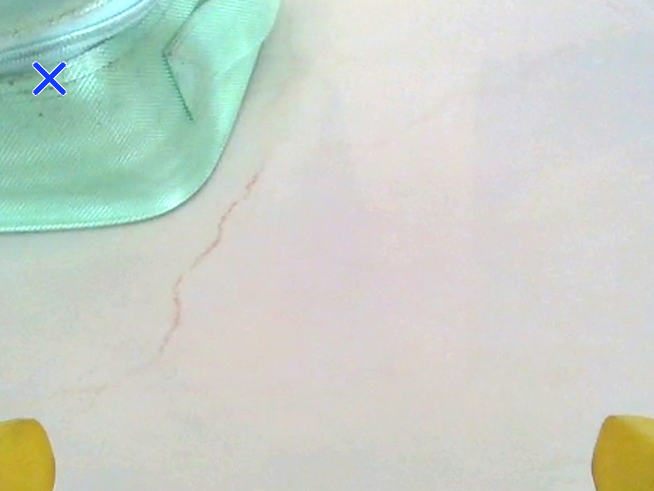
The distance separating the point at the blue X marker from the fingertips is 6.3 in.
